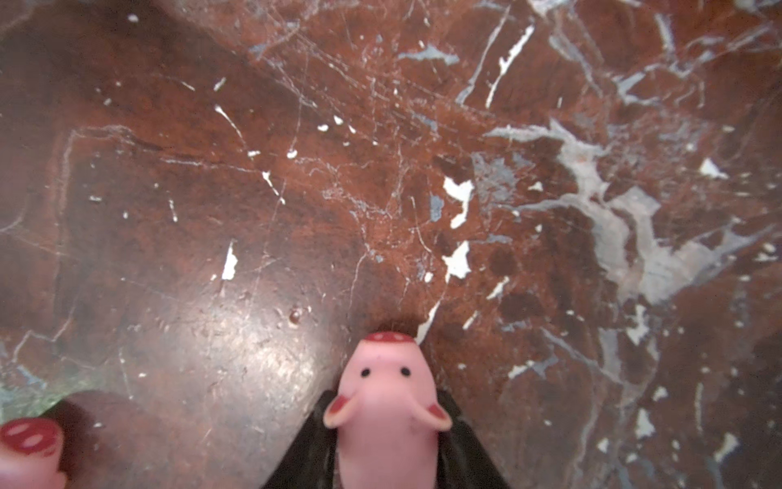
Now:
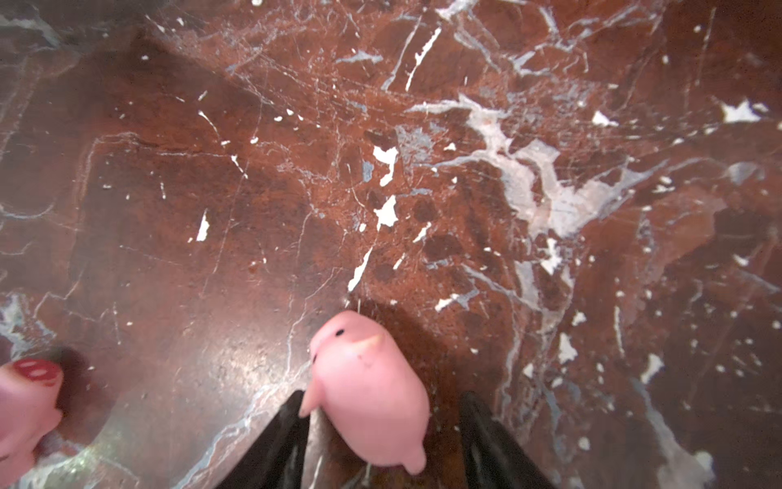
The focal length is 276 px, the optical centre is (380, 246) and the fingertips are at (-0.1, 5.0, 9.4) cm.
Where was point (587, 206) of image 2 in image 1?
[683, 271]
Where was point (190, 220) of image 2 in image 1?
[211, 252]
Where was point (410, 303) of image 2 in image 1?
[481, 368]
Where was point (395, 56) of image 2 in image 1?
[475, 59]
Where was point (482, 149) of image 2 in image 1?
[573, 193]
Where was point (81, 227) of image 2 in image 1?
[65, 250]
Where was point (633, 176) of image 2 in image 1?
[736, 240]
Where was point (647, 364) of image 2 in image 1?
[723, 443]
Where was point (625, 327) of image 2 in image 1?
[706, 405]
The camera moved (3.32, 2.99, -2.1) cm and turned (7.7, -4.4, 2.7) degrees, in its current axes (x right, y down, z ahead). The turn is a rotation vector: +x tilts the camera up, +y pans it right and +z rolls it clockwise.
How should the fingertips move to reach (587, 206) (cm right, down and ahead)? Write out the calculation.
In image 1: (683, 271)
Lens distortion: small
Without the rotation = (683, 271) rotated by (-7.7, 4.4, -2.7) degrees = (743, 297)
Disparity in x = 743 - 587 = 156 px
Pixels from centre = 743 - 380 = 363 px
Depth = (focal length * move right - pixels from centre * move ahead) / disparity = (276 * 3.32 - 363 * (-2.1)) / 156 = (916.32 - (-762.3)) / 156 = 1678.62 / 156 = 10.8 cm
Right of the camera = (x - centre x) * depth / focal length = (587 - 380) * 10.8 / 276 = 8.1 cm
Down from the camera = (y - centre y) * depth / focal length = (206 - 246) * 10.8 / 276 = -1.6 cm
Offset = (right, down, depth) - fingertips = (8.1, -1.6, 10.8) - (-0.1, 5.0, 9.4) = (8.2, -6.6, 1.4) cm
Would the fingertips close on that exact spot? no
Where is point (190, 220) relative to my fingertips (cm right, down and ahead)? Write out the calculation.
In image 1: (211, 252)
Lens distortion: small
Without the rotation = (211, 252) rotated by (-7.7, 4.4, -2.7) degrees = (238, 296)
Disparity in y = 296 - 220 = 76 px
Pixels from centre = 296 - 246 = 50 px
Depth = (focal length * move down - pixels from centre * move ahead) / disparity = (276 * 2.99 - 50 * (-2.1)) / 76 = (825.24 - (-105)) / 76 = 930.24 / 76 = 12.2 cm
Right of the camera = (x - centre x) * depth / focal length = (190 - 380) * 12.2 / 276 = -8.4 cm
Down from the camera = (y - centre y) * depth / focal length = (220 - 246) * 12.2 / 276 = -1.1 cm
Offset = (right, down, depth) - fingertips = (-8.4, -1.1, 12.2) - (-0.1, 5.0, 9.4) = (-8.3, -6.1, 2.8) cm
Would the fingertips close on that exact spot? no
